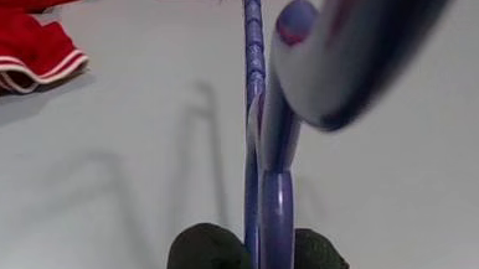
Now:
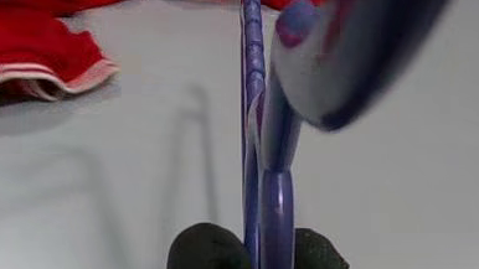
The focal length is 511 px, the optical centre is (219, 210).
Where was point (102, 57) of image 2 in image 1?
[73, 47]
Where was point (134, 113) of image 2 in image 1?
[109, 100]
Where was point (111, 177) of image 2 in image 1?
[88, 162]
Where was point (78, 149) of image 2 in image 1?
[55, 137]
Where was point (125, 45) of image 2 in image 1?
[98, 36]
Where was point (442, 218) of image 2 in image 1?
[419, 180]
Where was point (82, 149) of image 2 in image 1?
[58, 137]
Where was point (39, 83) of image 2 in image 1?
[9, 75]
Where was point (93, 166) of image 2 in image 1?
[70, 153]
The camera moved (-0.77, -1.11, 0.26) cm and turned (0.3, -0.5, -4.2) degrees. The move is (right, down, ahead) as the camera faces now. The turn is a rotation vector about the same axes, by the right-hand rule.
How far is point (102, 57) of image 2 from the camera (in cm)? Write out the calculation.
In image 1: (73, 47)
Lens distortion: small
Corrected for the turn = (73, 47) rotated by (-0.3, 0.5, 4.2) degrees = (90, 40)
Parallax in y = 40 - 57 = -17 px
Pixels from centre = 40 - 210 = -170 px
Depth = (focal length · move down - pixels from centre · move ahead) / parallax = (511 · (-1.11) - (-170) · 0.26) / (-17) = (-567.21 - (-44.2)) / (-17) = -523.01 / (-17) = 30.8 cm
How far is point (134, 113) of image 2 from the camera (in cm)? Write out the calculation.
In image 1: (109, 100)
Lens distortion: small
Corrected for the turn = (109, 100) rotated by (-0.3, 0.5, 4.2) degrees = (122, 95)
Parallax in y = 95 - 113 = -18 px
Pixels from centre = 95 - 210 = -115 px
Depth = (focal length · move down - pixels from centre · move ahead) / parallax = (511 · (-1.11) - (-115) · 0.26) / (-18) = (-567.21 - (-29.9)) / (-18) = -537.31 / (-18) = 29.9 cm
